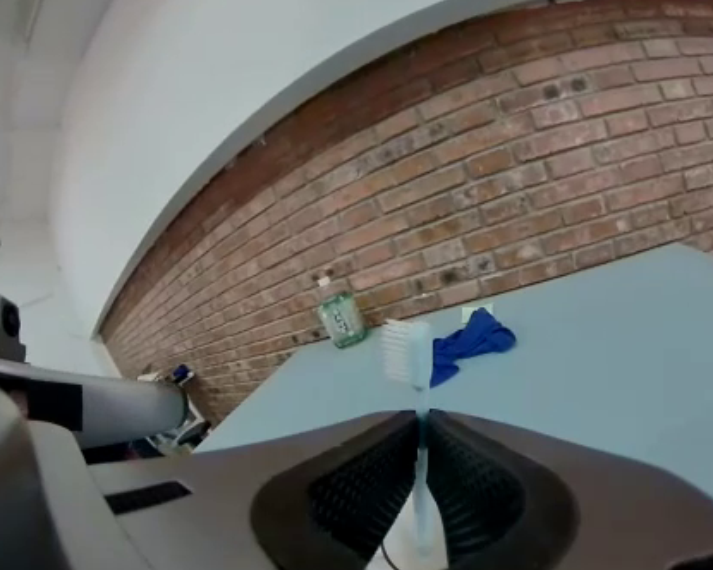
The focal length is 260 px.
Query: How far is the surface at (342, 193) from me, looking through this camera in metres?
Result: 0.725
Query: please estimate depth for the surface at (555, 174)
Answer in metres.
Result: 0.466
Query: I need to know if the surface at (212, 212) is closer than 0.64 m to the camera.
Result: No.
